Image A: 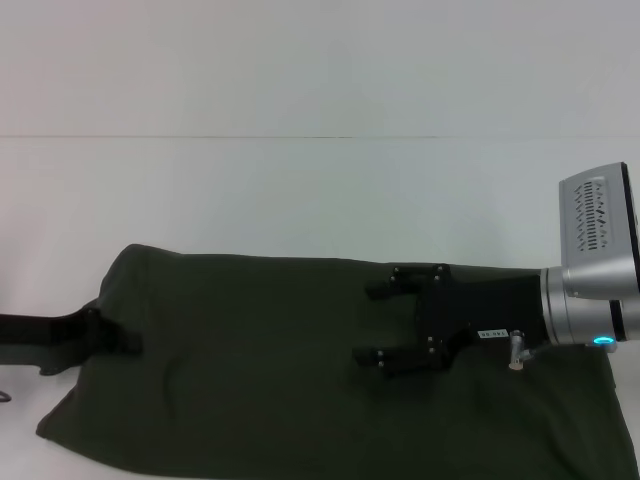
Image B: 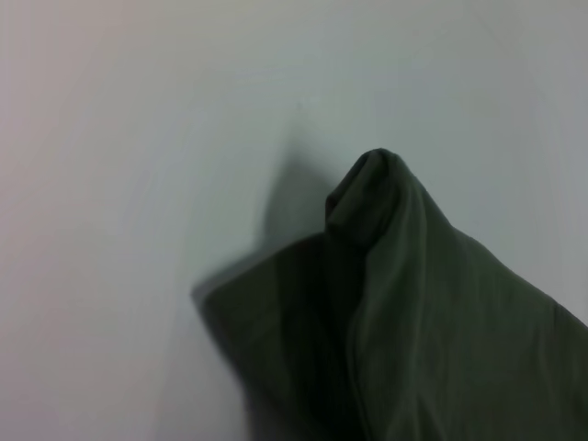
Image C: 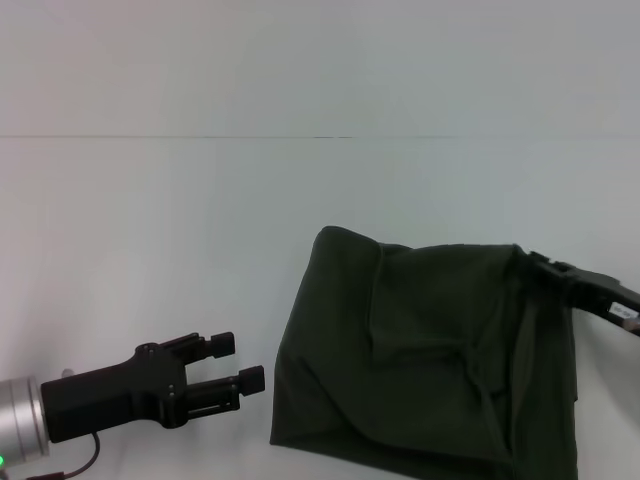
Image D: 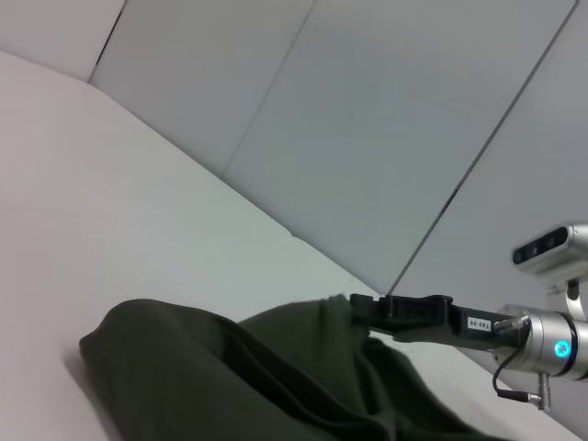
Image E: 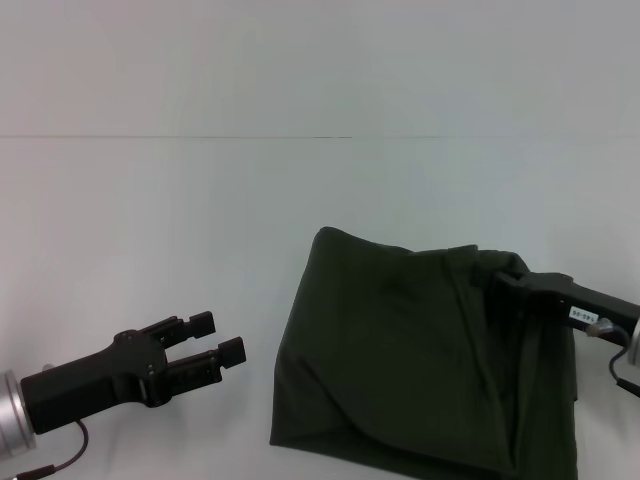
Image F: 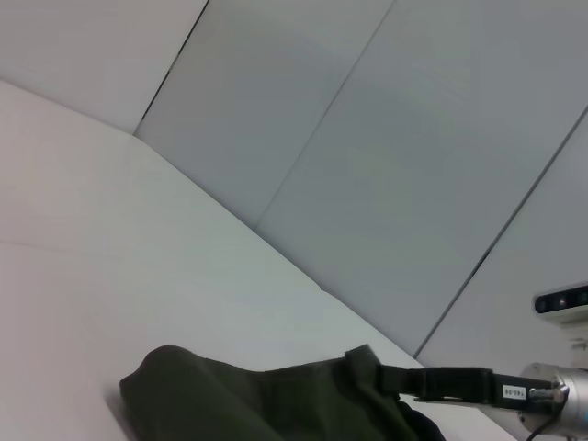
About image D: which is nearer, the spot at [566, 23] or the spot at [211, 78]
spot at [566, 23]
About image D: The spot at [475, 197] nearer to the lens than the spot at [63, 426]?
Nope.
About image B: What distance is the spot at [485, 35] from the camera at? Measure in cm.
43.4
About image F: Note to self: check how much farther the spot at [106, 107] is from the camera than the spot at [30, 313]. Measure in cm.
77.3
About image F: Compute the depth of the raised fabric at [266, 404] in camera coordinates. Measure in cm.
42.4
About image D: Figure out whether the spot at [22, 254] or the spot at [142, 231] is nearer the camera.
spot at [22, 254]
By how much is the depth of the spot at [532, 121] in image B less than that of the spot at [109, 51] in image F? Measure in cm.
62.5
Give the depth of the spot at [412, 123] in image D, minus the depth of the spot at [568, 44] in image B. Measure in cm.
23.9
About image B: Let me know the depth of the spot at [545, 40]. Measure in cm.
56.5
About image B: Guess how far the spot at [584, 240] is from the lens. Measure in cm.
50.0
